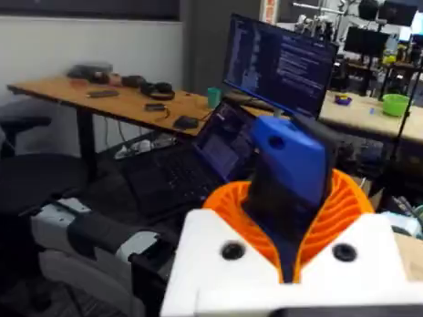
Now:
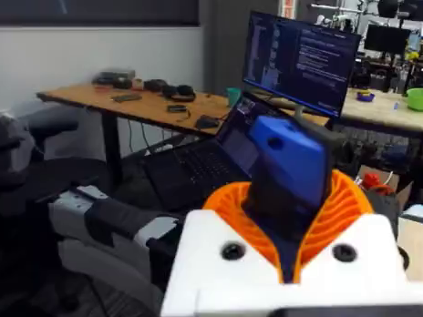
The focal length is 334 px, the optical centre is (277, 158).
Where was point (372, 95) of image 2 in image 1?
[349, 98]
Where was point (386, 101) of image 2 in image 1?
[363, 105]
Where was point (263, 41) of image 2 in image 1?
[243, 44]
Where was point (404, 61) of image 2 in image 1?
[381, 64]
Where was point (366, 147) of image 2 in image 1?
[343, 148]
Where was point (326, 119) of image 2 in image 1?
hidden
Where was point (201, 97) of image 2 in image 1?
[180, 95]
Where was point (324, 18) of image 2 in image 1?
[305, 18]
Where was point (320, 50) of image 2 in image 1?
[299, 57]
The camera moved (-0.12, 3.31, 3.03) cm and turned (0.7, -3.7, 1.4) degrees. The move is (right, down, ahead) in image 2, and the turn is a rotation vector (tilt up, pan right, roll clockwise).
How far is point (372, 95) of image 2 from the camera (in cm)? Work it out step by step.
Same point in image 1: (349, 98)
Lens distortion: small
With the camera's turn undone = (349, 98) rotated by (-0.7, 3.7, -1.4) degrees = (370, 99)
Parallax in y = 99 - 95 = 4 px, too small to triangulate
Depth ≈ 244.9 cm
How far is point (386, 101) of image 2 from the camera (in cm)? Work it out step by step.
Same point in image 1: (363, 105)
Lens distortion: small
With the camera's turn undone = (363, 105) rotated by (-0.7, 3.7, -1.4) degrees = (385, 106)
Parallax in y = 106 - 101 = 5 px, too small to triangulate
Depth ≈ 249.9 cm
